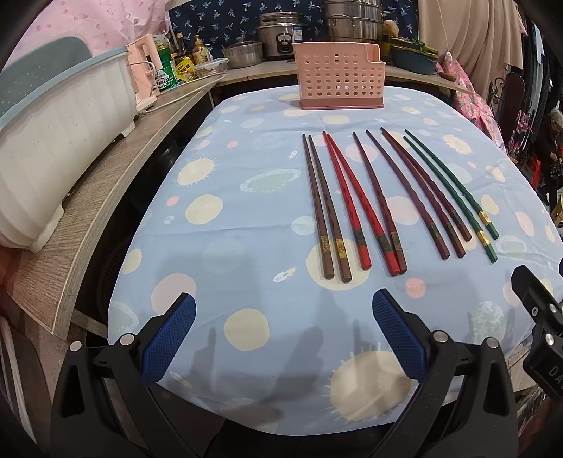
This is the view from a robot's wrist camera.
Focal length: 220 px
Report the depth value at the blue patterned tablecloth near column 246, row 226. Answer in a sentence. It's roughly 0.218 meters from the lens.
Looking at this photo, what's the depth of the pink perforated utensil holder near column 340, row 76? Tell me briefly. 0.333 meters or so.
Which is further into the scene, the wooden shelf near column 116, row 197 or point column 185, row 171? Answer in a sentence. That would be point column 185, row 171.
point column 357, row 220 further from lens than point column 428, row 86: No
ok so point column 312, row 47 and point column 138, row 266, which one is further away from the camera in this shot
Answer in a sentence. Point column 312, row 47 is deeper.
